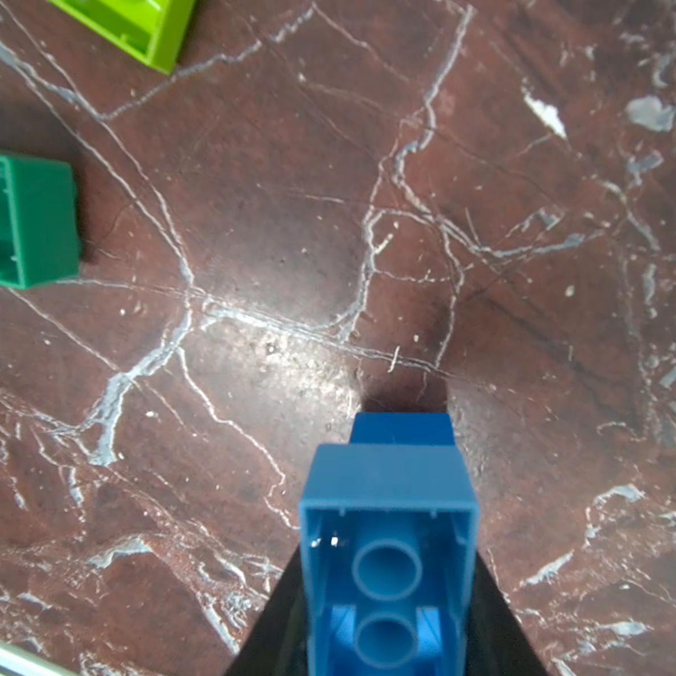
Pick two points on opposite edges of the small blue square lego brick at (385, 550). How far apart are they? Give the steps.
True size: about 3.2 cm
Opposite edges: (301, 550), (474, 550)
Size in pixels = 474 - 301 = 173 px
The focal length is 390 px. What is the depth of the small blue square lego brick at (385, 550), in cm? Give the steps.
Distance = focal length * true size / size in pixels = 390 * 3.2 / 173 = 7.2 cm
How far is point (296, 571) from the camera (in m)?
0.080
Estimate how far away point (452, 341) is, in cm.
12.7
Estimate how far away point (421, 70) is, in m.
0.104
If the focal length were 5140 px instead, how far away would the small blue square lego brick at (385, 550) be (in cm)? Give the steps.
Distance = focal length * true size / size in pixels = 5140 * 3.2 / 173 = 95.1 cm
